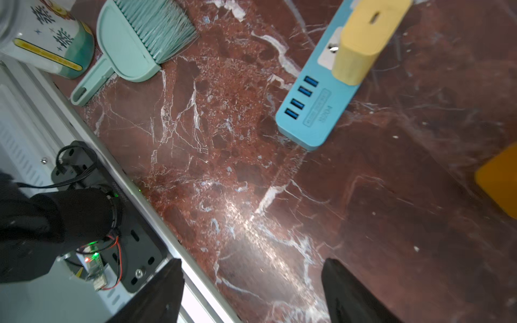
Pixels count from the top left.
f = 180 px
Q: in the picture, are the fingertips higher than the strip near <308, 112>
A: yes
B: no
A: B
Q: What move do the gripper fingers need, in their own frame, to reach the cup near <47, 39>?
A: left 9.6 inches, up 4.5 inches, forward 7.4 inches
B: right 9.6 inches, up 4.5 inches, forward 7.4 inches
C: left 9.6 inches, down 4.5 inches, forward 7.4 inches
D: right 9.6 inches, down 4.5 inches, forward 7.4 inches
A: A
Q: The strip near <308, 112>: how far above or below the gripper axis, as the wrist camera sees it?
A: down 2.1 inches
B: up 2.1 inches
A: B
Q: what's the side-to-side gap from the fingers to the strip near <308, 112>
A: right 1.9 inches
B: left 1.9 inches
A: A
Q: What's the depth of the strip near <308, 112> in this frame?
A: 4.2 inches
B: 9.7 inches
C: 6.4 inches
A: C
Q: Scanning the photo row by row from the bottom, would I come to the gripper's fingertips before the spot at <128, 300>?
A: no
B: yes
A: A
